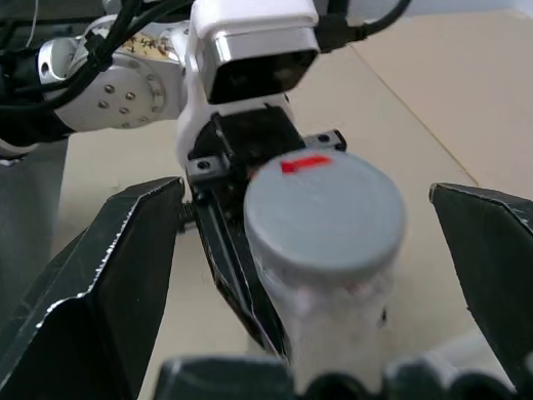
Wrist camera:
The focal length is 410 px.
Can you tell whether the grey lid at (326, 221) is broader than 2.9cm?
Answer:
yes
